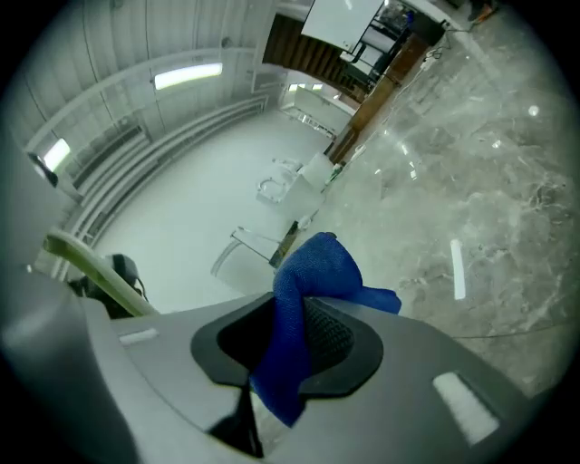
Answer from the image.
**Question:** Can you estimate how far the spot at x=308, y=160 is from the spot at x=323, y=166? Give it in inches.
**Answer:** Looks like 46.8 in.

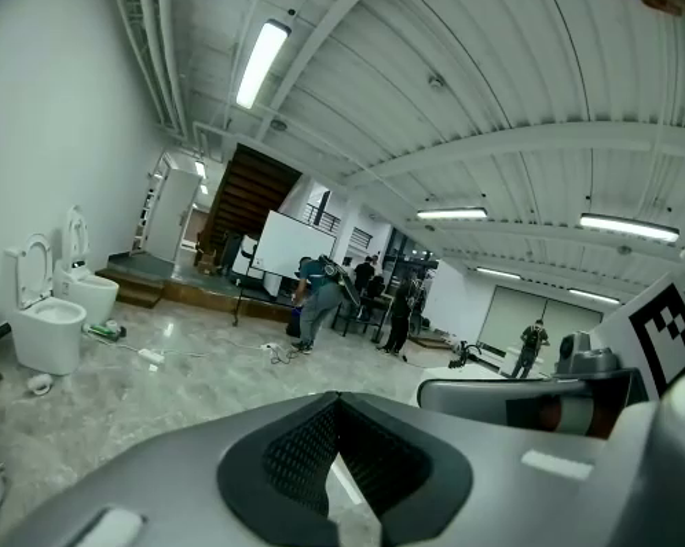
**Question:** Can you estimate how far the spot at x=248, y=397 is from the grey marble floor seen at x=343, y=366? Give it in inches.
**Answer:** Looks like 54.1 in.

